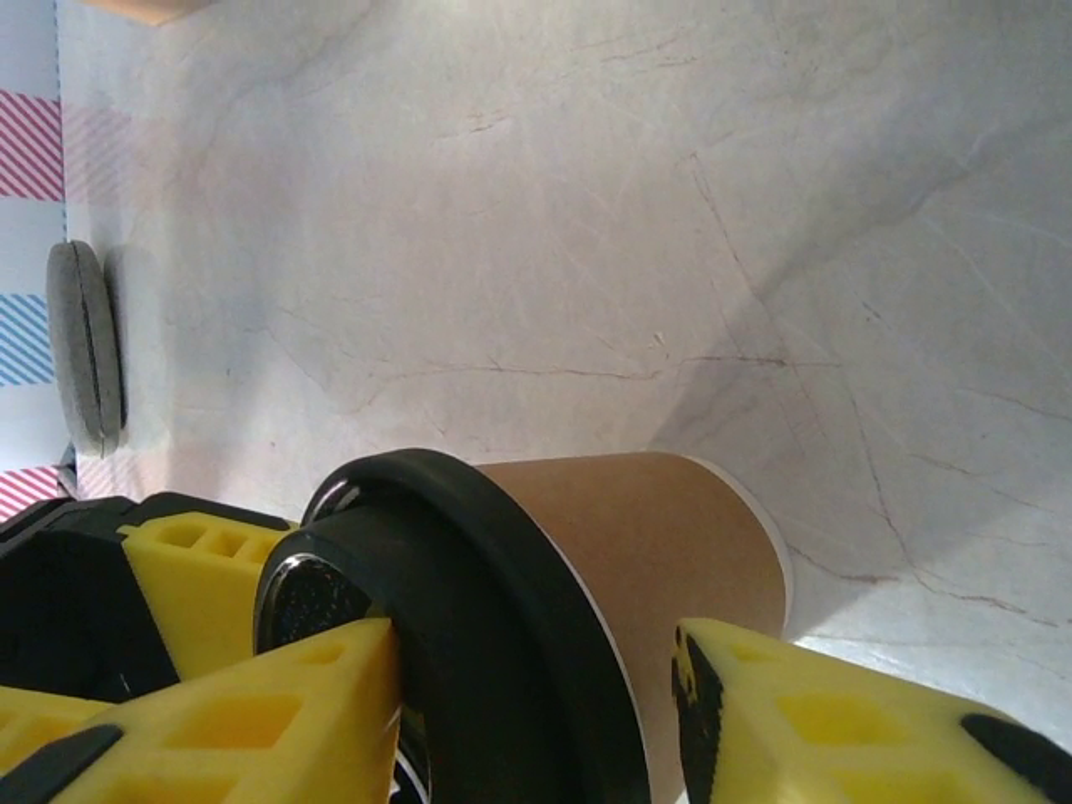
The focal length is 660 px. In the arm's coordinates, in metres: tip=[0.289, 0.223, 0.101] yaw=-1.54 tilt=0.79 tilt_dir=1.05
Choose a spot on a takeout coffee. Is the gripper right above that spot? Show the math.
Takeout coffee: pixel (655, 553)
Where the gripper would land: (538, 652)
Error right in the picture ≈ -0.004 m
Error up in the picture ≈ 0.004 m
Picture right, in the arm's axes = (cos(yaw), sin(yaw)) = (cos(-1.54), sin(-1.54)) = (0.031, -1.000)
Picture up, in the arm's axes = (-sin(yaw), cos(yaw)) = (1.000, 0.031)
Move = error right × picture right + error up × picture up = -0.004 × (0.031, -1.000) + 0.004 × (1.000, 0.031) = (0.004, 0.004) m
Target = tip + move = (0.289, 0.223) + (0.004, 0.004) = (0.293, 0.227) m
Distance to move = √(0.004² + 0.004²) = 0.006 m
Lined up (within 0.02 m)? 0.006 < 0.02, so yes
